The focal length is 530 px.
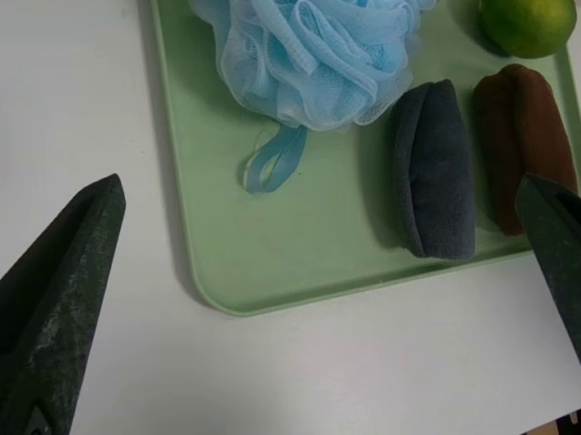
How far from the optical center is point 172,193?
1.064 feet

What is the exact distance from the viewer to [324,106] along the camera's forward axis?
0.293 metres

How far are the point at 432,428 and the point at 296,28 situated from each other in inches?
11.67

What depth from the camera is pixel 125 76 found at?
0.319m

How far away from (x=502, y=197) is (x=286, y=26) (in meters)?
0.232

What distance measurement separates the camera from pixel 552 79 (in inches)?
19.07

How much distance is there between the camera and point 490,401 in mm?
415

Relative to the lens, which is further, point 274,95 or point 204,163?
point 204,163

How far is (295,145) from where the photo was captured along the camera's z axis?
0.348 meters

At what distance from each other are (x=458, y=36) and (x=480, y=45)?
2.3 cm

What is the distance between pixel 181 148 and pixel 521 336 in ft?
1.019

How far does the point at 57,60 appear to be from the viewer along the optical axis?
30.3 centimetres

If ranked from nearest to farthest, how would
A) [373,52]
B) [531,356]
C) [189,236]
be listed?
[373,52], [189,236], [531,356]

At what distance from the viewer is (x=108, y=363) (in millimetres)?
299

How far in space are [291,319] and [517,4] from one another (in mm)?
300

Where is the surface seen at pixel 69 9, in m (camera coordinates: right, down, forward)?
(-0.134, -0.126, 0.309)

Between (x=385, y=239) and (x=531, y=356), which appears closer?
(x=385, y=239)

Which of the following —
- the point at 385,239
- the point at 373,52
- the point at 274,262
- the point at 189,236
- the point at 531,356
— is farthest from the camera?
the point at 531,356

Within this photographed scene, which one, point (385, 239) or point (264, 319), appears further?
point (385, 239)

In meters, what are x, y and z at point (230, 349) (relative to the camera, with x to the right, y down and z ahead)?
(-0.038, 0.082, 0.330)

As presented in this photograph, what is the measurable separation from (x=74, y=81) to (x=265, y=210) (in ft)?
0.466

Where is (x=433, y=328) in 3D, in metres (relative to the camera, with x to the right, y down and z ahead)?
(0.106, 0.083, 0.398)

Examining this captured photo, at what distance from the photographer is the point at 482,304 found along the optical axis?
0.421 m
